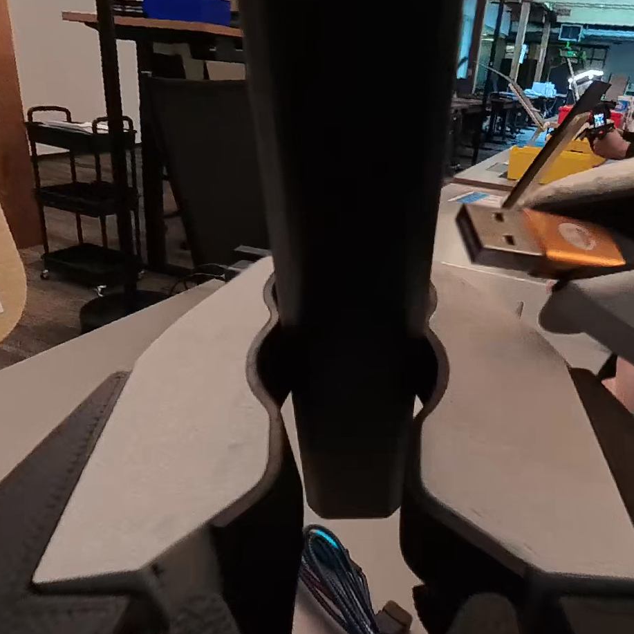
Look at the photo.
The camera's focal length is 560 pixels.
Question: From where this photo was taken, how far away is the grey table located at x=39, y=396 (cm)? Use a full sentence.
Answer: The distance between the camera and the grey table located at x=39, y=396 comes out to 54.8 cm.

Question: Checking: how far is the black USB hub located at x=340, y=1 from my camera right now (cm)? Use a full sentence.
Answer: The black USB hub located at x=340, y=1 appears at a camera distance of 5.4 cm.

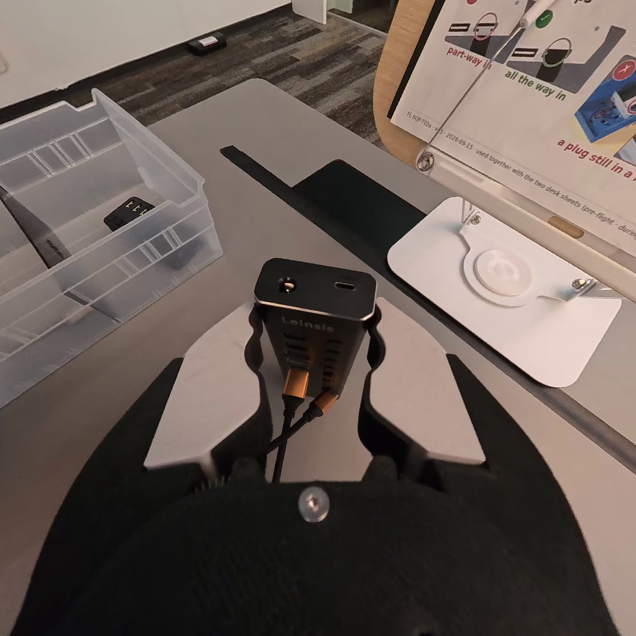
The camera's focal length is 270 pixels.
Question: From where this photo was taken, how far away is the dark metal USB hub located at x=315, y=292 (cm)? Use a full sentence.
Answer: The distance between the camera and the dark metal USB hub located at x=315, y=292 comes out to 11.0 cm.

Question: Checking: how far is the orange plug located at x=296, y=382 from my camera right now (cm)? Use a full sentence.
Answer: The orange plug located at x=296, y=382 appears at a camera distance of 17.4 cm.

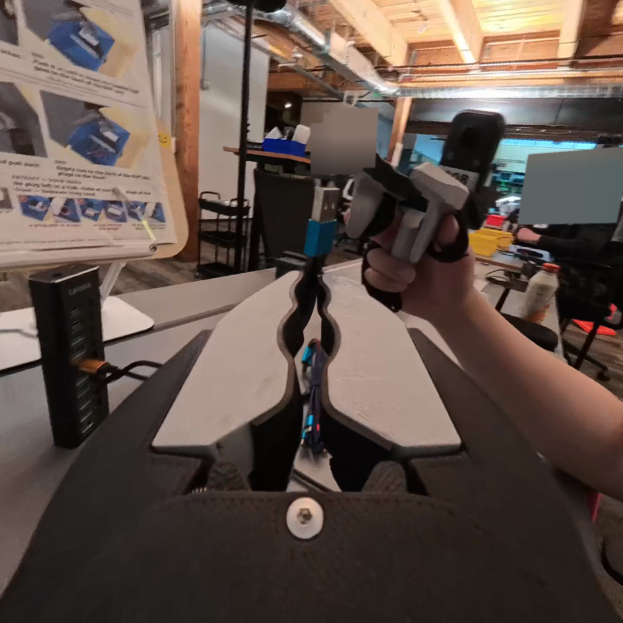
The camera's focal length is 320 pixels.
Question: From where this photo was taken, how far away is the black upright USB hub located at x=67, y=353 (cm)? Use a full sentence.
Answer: The distance between the camera and the black upright USB hub located at x=67, y=353 comes out to 26.9 cm.

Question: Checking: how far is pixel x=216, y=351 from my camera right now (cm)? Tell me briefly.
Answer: Pixel x=216, y=351 appears at a camera distance of 8.8 cm.

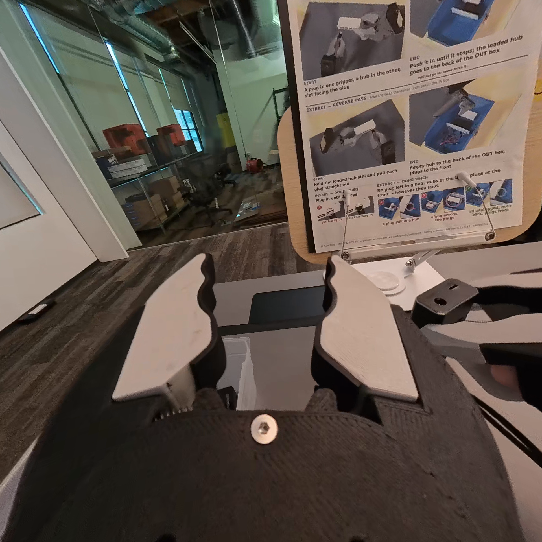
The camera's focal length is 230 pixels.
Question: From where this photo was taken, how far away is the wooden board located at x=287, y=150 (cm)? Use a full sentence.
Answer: The distance between the camera and the wooden board located at x=287, y=150 comes out to 33.0 cm.

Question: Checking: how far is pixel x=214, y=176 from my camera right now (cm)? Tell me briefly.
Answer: Pixel x=214, y=176 appears at a camera distance of 333.6 cm.

